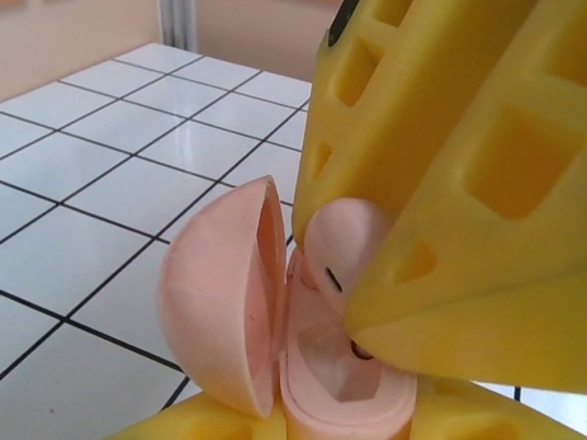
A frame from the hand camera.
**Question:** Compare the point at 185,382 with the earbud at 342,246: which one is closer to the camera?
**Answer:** The earbud at 342,246

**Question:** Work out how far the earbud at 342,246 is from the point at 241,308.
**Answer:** ~1.5 cm

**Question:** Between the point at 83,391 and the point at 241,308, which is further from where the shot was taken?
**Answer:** The point at 83,391

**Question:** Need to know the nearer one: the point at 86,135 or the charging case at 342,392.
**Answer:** The charging case at 342,392

